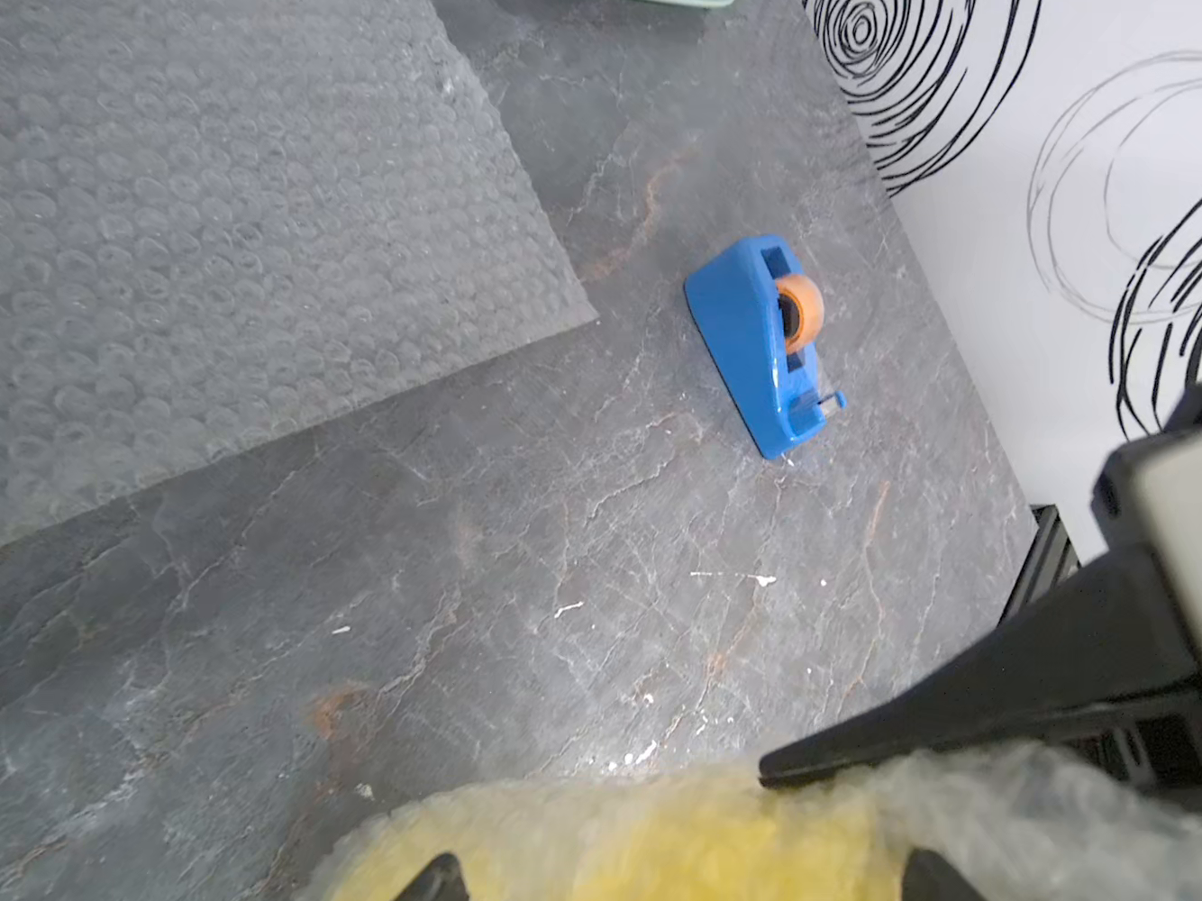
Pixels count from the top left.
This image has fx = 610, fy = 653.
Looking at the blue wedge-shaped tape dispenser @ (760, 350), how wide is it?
around 6.7 cm
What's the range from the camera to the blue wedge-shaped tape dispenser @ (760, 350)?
around 35.4 cm
